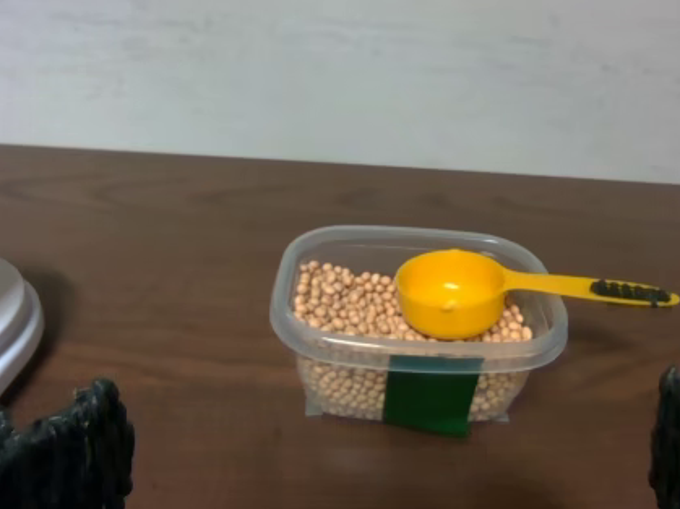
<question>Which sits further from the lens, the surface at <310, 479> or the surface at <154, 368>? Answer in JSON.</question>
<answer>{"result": "surface at <154, 368>"}</answer>
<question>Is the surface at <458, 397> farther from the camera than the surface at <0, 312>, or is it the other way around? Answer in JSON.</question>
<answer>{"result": "surface at <0, 312>"}</answer>
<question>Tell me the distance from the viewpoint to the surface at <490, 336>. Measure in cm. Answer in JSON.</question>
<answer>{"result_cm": 29.7}</answer>
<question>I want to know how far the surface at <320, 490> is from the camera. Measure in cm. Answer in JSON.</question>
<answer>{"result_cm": 26.6}</answer>
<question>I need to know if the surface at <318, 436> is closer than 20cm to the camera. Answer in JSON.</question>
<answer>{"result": false}</answer>
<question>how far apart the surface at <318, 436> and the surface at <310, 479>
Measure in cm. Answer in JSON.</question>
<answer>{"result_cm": 2.6}</answer>
